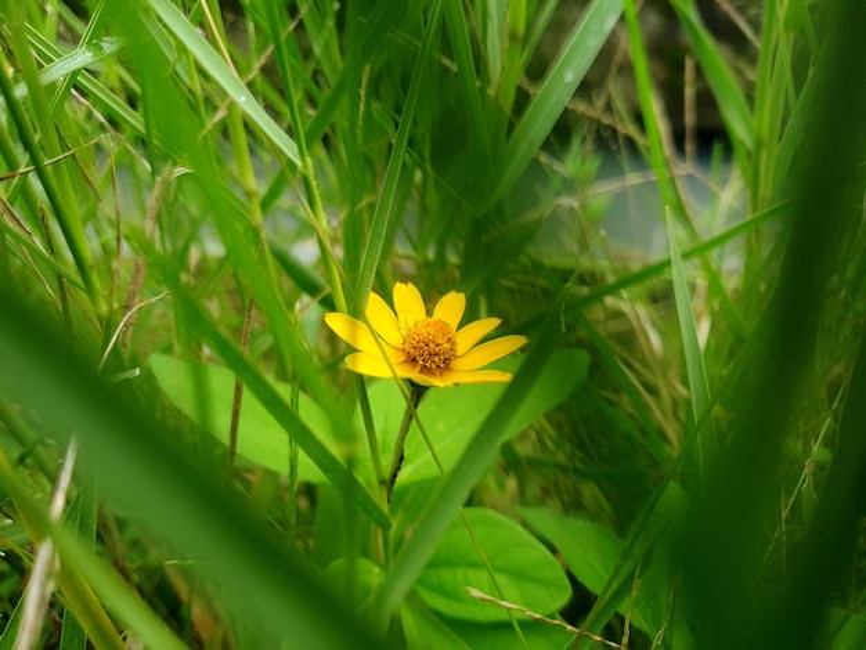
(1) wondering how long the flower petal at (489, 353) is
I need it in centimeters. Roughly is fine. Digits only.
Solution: 1
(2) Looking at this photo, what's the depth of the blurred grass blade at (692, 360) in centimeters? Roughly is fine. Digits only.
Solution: 17
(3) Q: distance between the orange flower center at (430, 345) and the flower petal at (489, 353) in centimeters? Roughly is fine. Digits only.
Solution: 1
